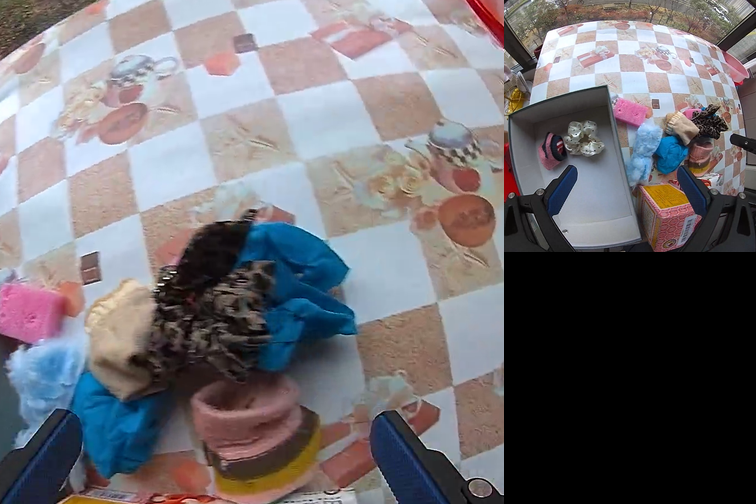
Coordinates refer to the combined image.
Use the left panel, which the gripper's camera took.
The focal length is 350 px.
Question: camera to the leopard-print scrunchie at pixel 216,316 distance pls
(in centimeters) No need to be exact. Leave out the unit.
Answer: 16

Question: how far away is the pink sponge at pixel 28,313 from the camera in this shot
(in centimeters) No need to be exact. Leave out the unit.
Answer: 25

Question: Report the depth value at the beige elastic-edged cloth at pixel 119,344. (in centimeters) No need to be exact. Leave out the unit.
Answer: 19

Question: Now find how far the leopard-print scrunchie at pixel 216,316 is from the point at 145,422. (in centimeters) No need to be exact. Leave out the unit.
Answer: 10

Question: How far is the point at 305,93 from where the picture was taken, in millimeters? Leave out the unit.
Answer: 270

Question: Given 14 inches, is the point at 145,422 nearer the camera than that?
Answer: yes

